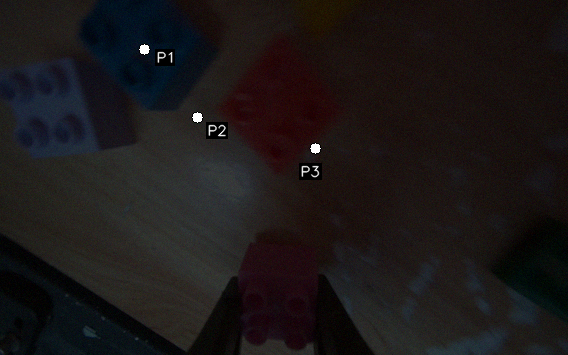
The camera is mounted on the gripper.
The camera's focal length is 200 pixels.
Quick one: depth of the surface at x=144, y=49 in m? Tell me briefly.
Estimated at 0.068 m.
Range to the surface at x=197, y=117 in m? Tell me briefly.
It's roughly 0.091 m from the lens.
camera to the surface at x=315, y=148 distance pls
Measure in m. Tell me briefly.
That's 0.089 m.
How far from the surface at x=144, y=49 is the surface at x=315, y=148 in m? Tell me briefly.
Estimated: 0.072 m.
